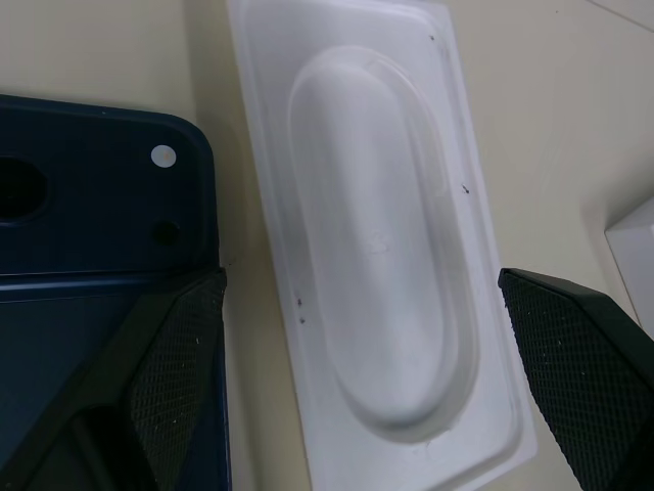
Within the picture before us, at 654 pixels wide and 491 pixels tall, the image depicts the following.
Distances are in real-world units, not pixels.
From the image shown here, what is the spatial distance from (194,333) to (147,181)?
0.046m

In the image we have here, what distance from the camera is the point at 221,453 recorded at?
0.102 metres

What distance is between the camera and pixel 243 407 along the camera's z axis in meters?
0.110

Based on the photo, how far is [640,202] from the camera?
0.719 ft

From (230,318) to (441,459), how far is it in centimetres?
9.1

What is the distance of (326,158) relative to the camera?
0.135 metres

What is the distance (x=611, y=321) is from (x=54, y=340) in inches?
4.43

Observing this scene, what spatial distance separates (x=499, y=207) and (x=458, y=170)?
1.00 inches

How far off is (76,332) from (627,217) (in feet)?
0.811

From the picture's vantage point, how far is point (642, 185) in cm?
22.2

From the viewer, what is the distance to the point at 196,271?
0.096 meters

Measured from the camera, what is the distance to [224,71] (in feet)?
0.398

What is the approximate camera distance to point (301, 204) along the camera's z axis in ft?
0.419

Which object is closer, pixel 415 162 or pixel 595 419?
pixel 595 419

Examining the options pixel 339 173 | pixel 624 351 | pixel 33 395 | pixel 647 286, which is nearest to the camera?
pixel 624 351

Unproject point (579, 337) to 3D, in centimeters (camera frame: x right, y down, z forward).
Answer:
(4.5, 1.6, 7.0)

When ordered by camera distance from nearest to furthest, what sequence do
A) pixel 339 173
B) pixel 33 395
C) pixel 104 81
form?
pixel 33 395
pixel 104 81
pixel 339 173

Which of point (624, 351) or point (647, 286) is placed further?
point (647, 286)

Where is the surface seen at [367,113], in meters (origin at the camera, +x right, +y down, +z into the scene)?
(0.014, -0.048, 0.145)

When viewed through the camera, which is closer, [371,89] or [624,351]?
[624,351]

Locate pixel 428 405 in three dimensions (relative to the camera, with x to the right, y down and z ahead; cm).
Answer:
(3.6, 5.6, 14.1)

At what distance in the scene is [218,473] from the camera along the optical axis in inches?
3.93
